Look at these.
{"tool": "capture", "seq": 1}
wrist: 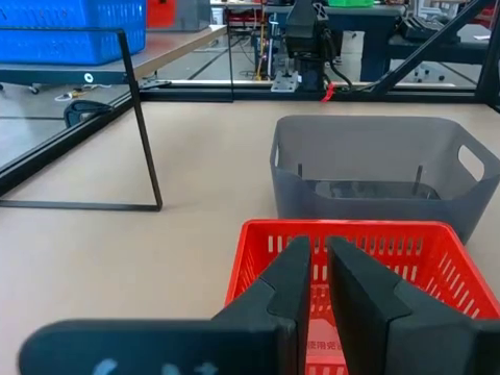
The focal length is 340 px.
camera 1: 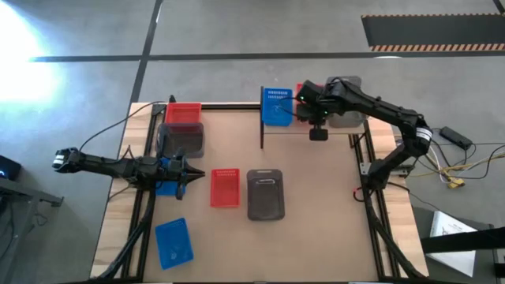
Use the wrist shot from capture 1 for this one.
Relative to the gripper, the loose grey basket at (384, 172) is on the right.
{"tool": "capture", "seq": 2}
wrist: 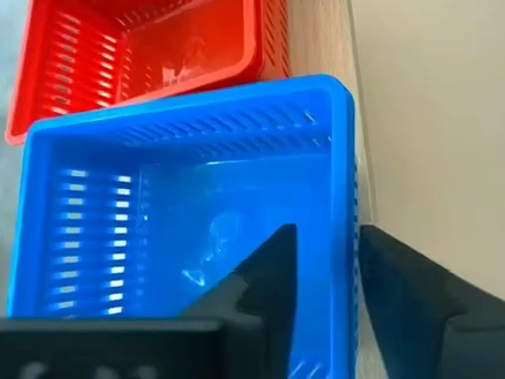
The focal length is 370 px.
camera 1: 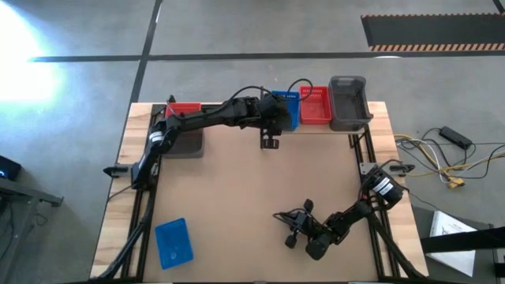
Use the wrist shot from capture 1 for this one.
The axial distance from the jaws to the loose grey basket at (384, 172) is 31 centimetres.
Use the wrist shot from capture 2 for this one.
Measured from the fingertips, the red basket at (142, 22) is 22 centimetres away.
